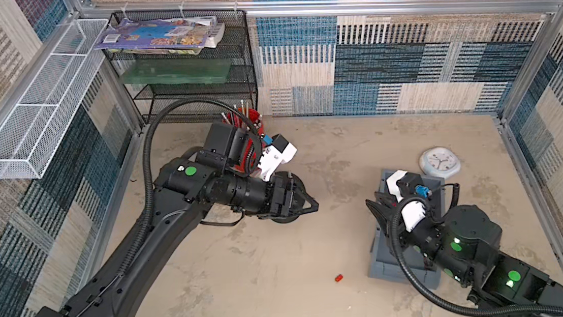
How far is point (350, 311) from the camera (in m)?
0.86
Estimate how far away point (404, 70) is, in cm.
114.9
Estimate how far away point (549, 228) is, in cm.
102.3
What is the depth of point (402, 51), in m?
1.09
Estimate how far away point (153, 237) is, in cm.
47.2
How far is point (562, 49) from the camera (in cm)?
99.8
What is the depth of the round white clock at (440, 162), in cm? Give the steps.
Edges: (419, 159), (460, 164)
Physical size: about 11.6 cm
Size in the image = sqrt((460 - 419)^2 + (164 - 159)^2) = 41 px
Focal length: about 390 px
Distance = focal length * physical size / size in the image = 390 * 11.6 / 41 = 110.3 cm
